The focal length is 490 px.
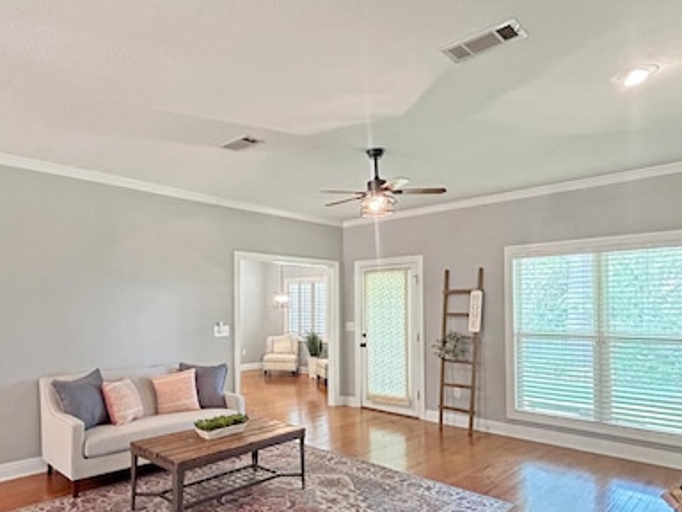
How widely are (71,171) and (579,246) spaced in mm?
5077

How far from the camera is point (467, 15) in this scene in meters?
2.40

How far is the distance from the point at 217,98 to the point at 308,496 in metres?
2.87

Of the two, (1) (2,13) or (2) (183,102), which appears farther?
(2) (183,102)

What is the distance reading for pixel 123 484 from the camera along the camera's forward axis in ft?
11.8

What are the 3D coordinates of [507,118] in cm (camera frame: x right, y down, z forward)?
(109, -93, 373)

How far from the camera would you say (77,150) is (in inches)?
148

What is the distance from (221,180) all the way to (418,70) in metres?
2.58

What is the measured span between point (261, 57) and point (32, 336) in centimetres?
310

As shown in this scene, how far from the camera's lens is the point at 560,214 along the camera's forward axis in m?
5.73

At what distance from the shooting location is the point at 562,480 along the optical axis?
437 centimetres

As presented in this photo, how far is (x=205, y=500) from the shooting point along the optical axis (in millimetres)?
3277

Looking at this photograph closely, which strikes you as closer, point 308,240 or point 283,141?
point 283,141

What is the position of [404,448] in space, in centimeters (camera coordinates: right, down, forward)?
(59, 196, 503)

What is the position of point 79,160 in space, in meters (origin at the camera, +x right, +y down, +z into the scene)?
(-2.31, -0.84, 4.02)

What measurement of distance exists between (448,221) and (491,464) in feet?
9.65

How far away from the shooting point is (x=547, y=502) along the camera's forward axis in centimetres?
388

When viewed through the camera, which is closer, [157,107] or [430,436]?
[157,107]

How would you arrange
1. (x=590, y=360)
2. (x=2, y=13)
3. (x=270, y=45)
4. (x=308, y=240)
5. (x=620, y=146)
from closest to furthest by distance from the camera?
(x=2, y=13) → (x=270, y=45) → (x=620, y=146) → (x=590, y=360) → (x=308, y=240)

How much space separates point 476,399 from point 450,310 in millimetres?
1090

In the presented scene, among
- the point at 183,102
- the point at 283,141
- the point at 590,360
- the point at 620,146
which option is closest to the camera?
the point at 183,102

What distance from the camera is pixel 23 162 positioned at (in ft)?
12.7

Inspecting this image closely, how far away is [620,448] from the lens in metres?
5.17
